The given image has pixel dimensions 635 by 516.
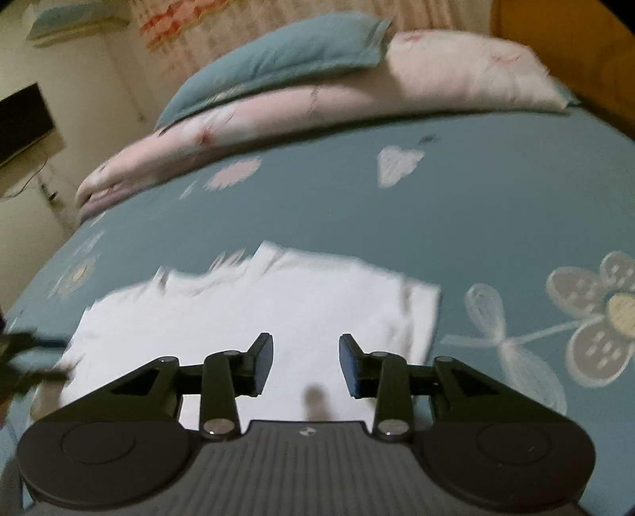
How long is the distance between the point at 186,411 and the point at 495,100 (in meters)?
0.71

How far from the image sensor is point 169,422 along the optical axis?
0.177ft

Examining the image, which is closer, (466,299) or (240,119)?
(466,299)

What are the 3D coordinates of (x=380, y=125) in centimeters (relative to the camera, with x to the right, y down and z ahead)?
(15.7, -32.6, 57.8)

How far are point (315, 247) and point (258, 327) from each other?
11.2 centimetres

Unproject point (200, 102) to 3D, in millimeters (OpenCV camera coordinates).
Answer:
(-304, -483, 693)

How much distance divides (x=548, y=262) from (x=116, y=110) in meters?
2.71

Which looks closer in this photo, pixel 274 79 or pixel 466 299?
pixel 466 299

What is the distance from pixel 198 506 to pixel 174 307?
0.32 meters

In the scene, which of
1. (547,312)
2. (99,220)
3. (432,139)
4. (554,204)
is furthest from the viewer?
(99,220)

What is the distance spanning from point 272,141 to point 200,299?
529mm

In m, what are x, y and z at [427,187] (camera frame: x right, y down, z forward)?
(0.146, -0.106, 0.333)

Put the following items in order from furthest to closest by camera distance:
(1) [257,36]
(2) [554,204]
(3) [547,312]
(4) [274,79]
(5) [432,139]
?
(1) [257,36] > (4) [274,79] > (5) [432,139] > (2) [554,204] > (3) [547,312]

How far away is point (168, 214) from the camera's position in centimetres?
59.3

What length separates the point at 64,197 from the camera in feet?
4.69

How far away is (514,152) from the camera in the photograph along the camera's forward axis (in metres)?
0.34

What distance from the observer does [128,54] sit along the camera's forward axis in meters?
1.72

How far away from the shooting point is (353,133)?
58.1 cm

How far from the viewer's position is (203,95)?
676 millimetres

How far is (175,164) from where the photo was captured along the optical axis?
0.82 metres

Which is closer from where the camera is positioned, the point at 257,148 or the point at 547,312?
the point at 547,312

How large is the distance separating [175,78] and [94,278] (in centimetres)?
233.1

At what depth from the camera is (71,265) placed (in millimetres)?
653
